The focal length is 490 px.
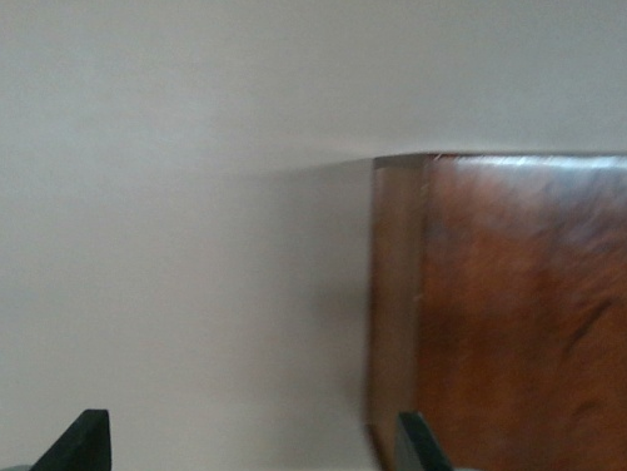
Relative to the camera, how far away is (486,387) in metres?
0.407

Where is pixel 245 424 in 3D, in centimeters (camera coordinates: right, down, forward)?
(-8.9, 24.7, 62.0)

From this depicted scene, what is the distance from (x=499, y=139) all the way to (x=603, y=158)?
212 millimetres

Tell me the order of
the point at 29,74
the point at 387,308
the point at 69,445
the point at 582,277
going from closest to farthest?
the point at 69,445 < the point at 582,277 < the point at 387,308 < the point at 29,74

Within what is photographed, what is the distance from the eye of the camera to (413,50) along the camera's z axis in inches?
22.63

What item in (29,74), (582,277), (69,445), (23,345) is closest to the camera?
(69,445)

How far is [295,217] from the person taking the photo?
590mm

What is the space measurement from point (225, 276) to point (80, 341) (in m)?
0.204

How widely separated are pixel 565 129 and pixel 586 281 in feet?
0.883

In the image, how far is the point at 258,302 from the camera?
1.970 feet

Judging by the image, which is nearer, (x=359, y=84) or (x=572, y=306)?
(x=572, y=306)

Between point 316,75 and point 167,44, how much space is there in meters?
0.175

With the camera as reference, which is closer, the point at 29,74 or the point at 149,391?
the point at 29,74

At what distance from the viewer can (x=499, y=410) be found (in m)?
0.411

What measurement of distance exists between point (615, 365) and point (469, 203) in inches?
7.34

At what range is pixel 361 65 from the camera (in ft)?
1.879

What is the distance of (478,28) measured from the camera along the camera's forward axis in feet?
1.892

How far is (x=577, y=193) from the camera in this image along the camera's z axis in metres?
0.390

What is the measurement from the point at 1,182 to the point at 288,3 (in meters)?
0.399

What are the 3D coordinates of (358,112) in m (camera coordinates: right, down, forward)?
(0.052, -0.144, 0.579)

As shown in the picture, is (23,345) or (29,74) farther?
(23,345)

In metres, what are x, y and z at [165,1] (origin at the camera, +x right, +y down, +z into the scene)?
(-0.168, -0.265, 0.549)

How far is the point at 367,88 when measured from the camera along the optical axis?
0.576 meters
